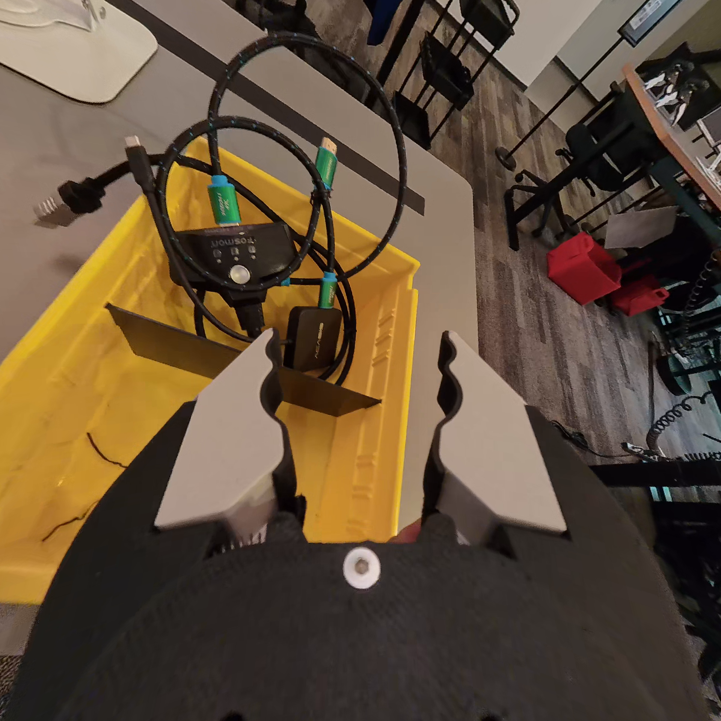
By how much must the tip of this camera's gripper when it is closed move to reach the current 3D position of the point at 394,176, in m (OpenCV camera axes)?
(0.058, -0.299, 0.363)

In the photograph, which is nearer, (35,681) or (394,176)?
(35,681)

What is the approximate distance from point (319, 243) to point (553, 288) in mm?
2462

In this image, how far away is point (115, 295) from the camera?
0.613 feet

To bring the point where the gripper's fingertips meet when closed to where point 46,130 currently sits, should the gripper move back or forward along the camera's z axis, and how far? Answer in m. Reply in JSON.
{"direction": "forward", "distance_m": 0.122}

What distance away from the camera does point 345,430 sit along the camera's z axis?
282 millimetres

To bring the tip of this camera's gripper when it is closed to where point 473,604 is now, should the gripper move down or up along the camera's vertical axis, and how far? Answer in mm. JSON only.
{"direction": "down", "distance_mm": 52}

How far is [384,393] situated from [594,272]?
253.2cm

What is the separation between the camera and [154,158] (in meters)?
0.20

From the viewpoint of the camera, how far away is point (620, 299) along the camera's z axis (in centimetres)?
260.0

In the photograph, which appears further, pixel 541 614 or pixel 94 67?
pixel 94 67

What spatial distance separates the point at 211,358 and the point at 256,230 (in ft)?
0.34

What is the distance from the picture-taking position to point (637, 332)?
2.76 metres

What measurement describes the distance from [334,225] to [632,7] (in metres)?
5.91

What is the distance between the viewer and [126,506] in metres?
0.06

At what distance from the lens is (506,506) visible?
6.3 centimetres

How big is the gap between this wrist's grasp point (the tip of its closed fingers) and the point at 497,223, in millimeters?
2440

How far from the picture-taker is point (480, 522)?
0.210 ft

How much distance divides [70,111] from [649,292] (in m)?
3.43

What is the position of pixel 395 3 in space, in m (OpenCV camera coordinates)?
(0.169, -1.699, 1.441)

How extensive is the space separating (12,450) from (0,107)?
1.056 feet

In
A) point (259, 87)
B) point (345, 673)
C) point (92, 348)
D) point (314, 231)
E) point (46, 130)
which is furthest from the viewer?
point (259, 87)

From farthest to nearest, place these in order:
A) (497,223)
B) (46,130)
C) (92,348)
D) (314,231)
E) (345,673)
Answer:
(497,223)
(46,130)
(314,231)
(92,348)
(345,673)

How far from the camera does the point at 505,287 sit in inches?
75.23

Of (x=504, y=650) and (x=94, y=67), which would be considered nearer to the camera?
(x=504, y=650)

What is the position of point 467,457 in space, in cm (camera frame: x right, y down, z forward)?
(2.6, 2.4, 7.3)

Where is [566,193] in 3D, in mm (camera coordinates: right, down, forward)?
(2164, -1751, 3172)
